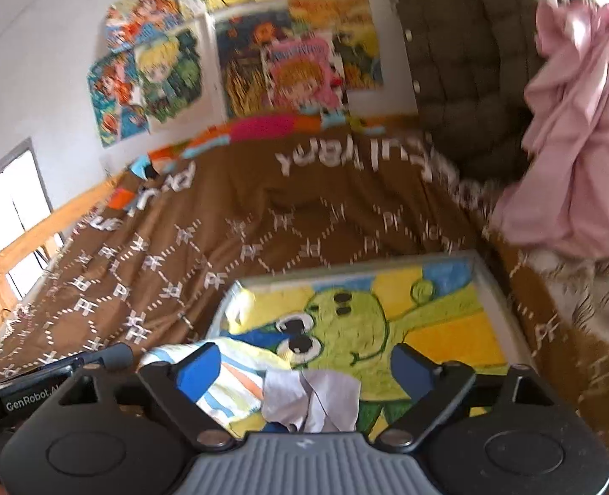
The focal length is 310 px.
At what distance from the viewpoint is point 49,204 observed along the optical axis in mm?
1188

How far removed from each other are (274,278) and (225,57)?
2.789 ft

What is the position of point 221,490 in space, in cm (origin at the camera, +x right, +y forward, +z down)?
(-1.4, 3.9, 4.0)

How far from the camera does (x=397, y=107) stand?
0.939m

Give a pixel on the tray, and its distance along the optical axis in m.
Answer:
(492, 291), 0.329 m

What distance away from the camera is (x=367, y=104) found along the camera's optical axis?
0.945 metres

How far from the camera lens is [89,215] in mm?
713

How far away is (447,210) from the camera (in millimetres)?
456

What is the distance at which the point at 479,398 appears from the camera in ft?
0.231

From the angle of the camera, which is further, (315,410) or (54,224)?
(54,224)

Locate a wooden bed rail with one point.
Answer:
(28,253)

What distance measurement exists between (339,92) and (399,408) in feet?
3.089

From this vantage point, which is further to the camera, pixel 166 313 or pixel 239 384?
pixel 166 313

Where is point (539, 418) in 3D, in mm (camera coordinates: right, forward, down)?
(54, 48, 37)

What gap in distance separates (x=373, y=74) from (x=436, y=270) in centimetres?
77.9

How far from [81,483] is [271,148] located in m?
0.641

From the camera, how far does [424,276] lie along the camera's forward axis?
0.405 metres

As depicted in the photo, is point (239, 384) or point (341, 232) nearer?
point (239, 384)

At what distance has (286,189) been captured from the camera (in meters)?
0.551
